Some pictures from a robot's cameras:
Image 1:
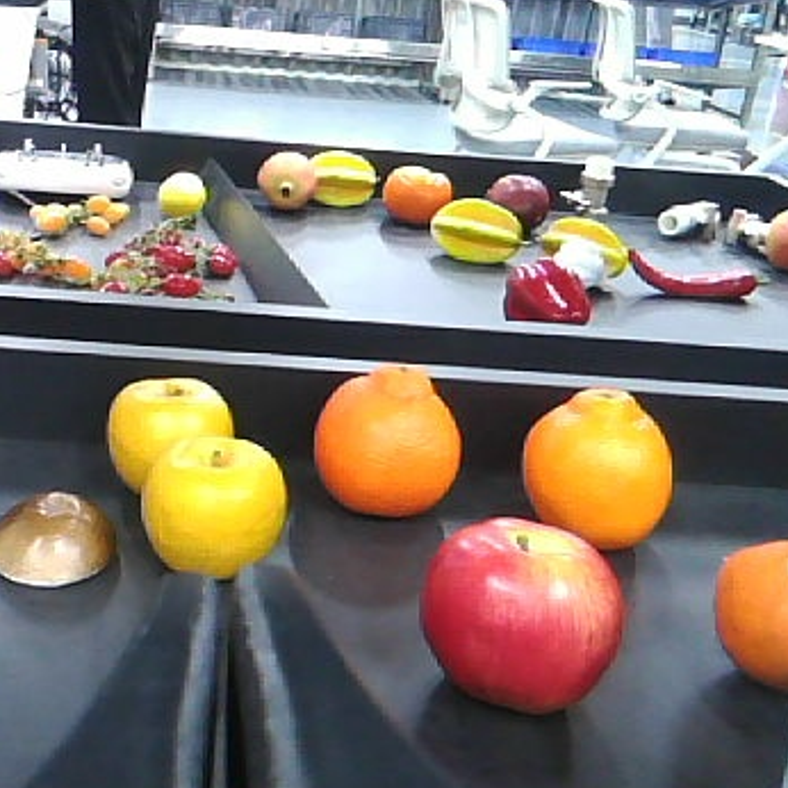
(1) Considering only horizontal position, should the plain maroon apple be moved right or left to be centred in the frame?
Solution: left
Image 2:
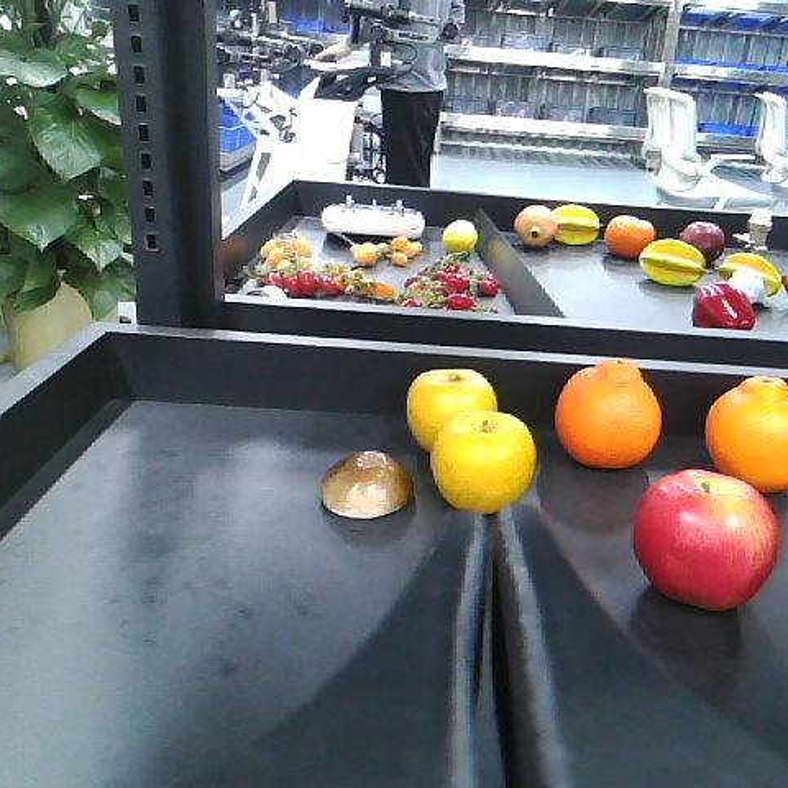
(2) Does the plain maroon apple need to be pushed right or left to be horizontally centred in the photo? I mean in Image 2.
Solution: left
